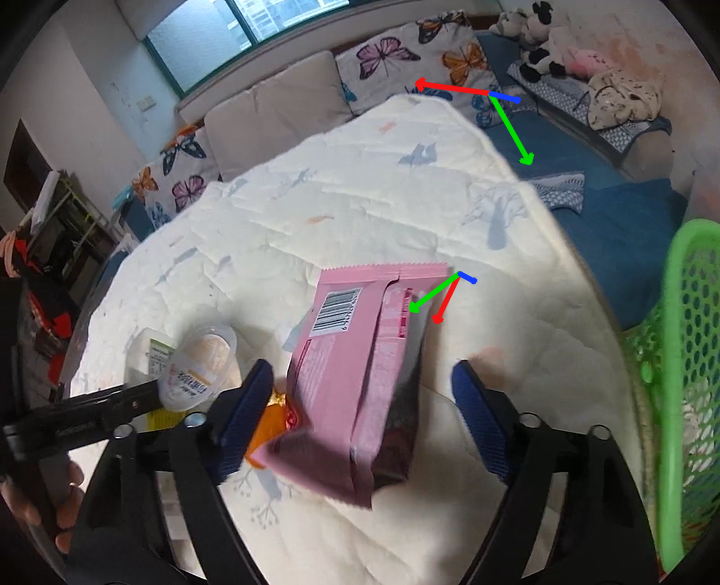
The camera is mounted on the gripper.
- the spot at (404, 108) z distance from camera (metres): 0.328
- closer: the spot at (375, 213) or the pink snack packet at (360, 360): pink snack packet at (360, 360)
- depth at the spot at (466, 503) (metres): 0.086
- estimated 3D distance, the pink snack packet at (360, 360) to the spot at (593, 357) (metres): 0.114
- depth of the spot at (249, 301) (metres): 0.212
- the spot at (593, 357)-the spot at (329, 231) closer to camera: spot at (593, 357)
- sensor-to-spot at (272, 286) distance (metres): 0.211
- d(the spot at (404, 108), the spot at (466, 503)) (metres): 0.423
